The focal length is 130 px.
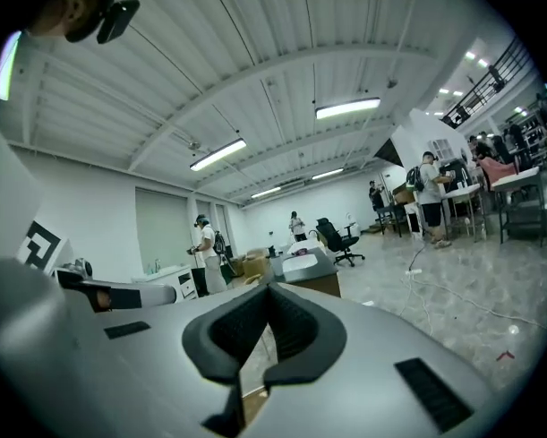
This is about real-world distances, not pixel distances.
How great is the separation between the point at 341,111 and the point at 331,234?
2.326 metres

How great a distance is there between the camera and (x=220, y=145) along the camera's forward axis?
232.6cm

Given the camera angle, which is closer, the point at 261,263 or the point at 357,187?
the point at 261,263

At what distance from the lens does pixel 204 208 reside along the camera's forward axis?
13.587ft

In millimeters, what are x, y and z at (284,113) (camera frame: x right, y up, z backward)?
(193, 1789, -1940)

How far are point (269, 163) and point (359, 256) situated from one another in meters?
3.250

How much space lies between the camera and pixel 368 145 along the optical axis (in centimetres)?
353.5

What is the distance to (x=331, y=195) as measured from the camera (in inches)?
191.90

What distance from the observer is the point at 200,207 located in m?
3.916

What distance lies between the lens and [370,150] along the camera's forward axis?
12.034ft

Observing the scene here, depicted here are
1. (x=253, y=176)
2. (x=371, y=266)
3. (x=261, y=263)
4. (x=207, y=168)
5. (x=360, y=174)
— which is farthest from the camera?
(x=360, y=174)

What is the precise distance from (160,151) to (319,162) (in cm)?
433.3

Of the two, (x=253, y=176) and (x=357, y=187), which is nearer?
(x=253, y=176)

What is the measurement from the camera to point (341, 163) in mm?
4084

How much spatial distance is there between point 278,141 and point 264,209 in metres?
3.011

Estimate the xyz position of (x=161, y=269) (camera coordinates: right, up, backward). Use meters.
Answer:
(-2.195, -1.001, -2.108)

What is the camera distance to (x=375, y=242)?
10.630 ft

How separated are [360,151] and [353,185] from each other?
4.363 feet

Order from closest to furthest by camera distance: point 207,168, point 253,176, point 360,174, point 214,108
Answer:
point 214,108, point 207,168, point 253,176, point 360,174

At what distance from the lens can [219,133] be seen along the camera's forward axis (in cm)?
200.2

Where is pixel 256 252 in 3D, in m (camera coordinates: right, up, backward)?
(-0.492, -0.964, -3.843)

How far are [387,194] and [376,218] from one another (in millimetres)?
1014
